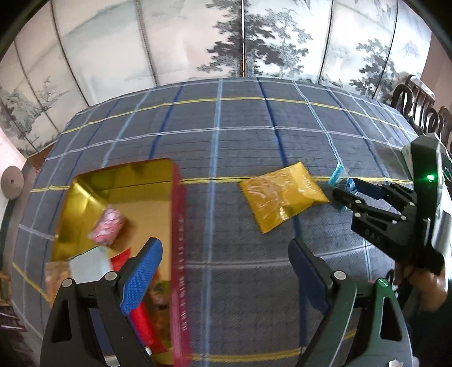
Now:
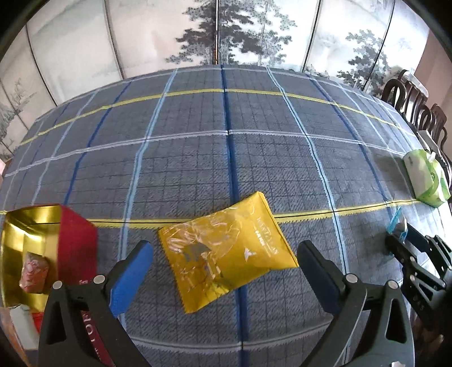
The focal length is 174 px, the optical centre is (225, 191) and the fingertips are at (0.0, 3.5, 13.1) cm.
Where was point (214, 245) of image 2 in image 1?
[280, 186]
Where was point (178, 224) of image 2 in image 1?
[254, 178]
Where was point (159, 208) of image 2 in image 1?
[237, 170]
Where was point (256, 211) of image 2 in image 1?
[301, 171]
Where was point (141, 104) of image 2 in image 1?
[201, 104]
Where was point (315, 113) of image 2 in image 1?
[331, 117]
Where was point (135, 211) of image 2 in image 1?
[219, 172]
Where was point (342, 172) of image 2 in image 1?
[352, 156]
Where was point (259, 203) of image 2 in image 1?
[301, 167]
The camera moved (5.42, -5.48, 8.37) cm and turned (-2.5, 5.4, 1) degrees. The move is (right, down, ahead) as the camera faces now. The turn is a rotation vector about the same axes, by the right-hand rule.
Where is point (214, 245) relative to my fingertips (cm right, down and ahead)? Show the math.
Match in image 1: (280, 186)
Lens distortion: small
Without the rotation = (280, 186) rotated by (2.5, -5.4, -1) degrees = (262, 178)
Disparity in y = 178 - 245 = -67 px
Pixels from centre = 178 - 191 = -13 px
Depth = (focal length * move down - pixels from centre * move ahead) / disparity = (174 * (-5.48) - (-13) * 8.37) / (-67) = (-953.52 - (-108.81)) / (-67) = -844.71 / (-67) = 12.6 cm
Right of the camera = (x - centre x) * depth / focal length = (214 - 225) * 12.6 / 174 = -0.8 cm
Down from the camera = (y - centre y) * depth / focal length = (245 - 191) * 12.6 / 174 = 3.9 cm
Offset = (right, down, depth) - fingertips = (-0.8, 3.9, 12.6) - (0.0, 3.5, 13.1) = (-0.8, 0.4, -0.5) cm
Is that point where the fingertips would close? yes
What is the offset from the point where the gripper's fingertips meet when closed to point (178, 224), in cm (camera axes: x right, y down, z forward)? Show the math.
Match in image 1: (254, 178)
Lens distortion: small
Without the rotation = (254, 178) rotated by (2.5, -5.4, -1) degrees = (237, 170)
Disparity in x = 237 - 178 = 59 px
Pixels from centre = 237 - 225 = 12 px
Depth = (focal length * move right - pixels from centre * move ahead) / disparity = (174 * 5.42 - 12 * 8.37) / 59 = (943.08 - 100.44) / 59 = 842.64 / 59 = 14.3 cm
Right of the camera: about -4.0 cm
Down from the camera: about 2.8 cm
Offset = (right, down, depth) - fingertips = (-4.0, 2.8, 14.3) - (0.0, 3.5, 13.1) = (-4.0, -0.7, 1.2) cm
Is that point where the fingertips would close? maybe
